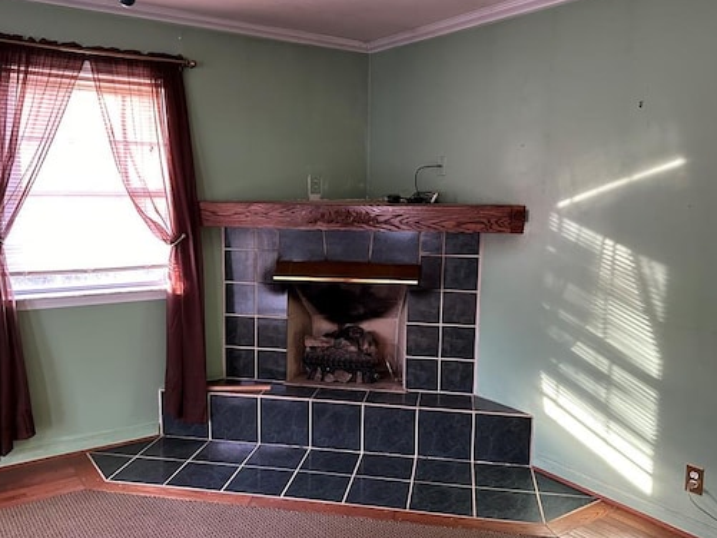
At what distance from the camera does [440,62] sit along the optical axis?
3712mm

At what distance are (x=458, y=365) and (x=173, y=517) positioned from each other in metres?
1.71

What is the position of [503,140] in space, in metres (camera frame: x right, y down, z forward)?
(0.76, -0.67, 3.40)

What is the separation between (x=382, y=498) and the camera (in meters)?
2.95

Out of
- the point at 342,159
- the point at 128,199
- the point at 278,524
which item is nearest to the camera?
the point at 278,524

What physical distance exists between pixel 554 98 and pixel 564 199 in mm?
497

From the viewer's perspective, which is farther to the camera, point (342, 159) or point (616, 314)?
point (342, 159)

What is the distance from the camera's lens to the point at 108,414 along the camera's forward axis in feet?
11.4

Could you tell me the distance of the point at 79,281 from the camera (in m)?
3.34

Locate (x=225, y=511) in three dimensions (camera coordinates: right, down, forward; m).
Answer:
(-0.60, 1.09, 2.80)

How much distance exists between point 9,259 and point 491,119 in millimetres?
2574

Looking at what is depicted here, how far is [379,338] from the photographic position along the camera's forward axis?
3.99 m

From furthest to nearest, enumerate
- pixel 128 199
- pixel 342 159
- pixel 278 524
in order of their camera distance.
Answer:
pixel 342 159 → pixel 128 199 → pixel 278 524

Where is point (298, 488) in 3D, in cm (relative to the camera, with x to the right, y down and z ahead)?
(-29, 106, 303)

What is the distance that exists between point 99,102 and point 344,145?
60.0 inches

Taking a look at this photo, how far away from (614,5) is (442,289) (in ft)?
5.28

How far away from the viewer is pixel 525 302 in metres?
3.32

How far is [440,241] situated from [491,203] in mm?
346

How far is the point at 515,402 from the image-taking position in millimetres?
3410

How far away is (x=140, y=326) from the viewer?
3.54 meters

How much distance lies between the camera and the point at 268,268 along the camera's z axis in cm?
376

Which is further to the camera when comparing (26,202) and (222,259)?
(222,259)
